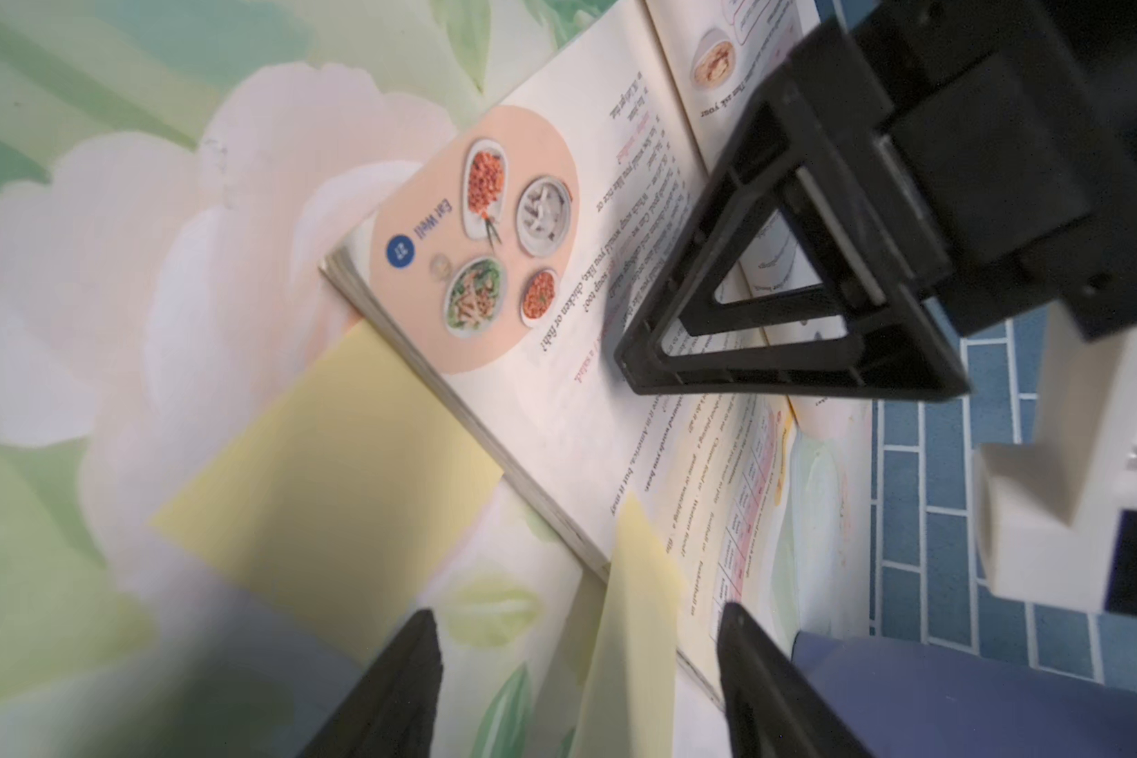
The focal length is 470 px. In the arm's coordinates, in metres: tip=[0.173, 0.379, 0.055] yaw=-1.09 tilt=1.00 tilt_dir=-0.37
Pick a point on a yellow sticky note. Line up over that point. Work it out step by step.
Yellow sticky note: at (636, 611)
Where the gripper would land: (457, 580)
Gap right in the image ≈ 0.071 m
Gap up in the image ≈ -0.024 m
Image right, in the arm's axes = (cos(yaw), sin(yaw)) = (cos(-1.09), sin(-1.09)) = (0.462, -0.887)
Image up, in the arm's axes = (-sin(yaw), cos(yaw)) = (0.887, 0.462)
Move = gap right × image right + gap up × image up = 0.071 × (0.462, -0.887) + (-0.024) × (0.887, 0.462) = (0.012, -0.074) m
Goal = tip + move = (0.173, 0.379) + (0.012, -0.074) = (0.185, 0.305) m
Length of the move = √(0.012² + (-0.074)²) = 0.075 m
Lined up already (within 0.02 m)? 0.075 ≥ 0.02, so no
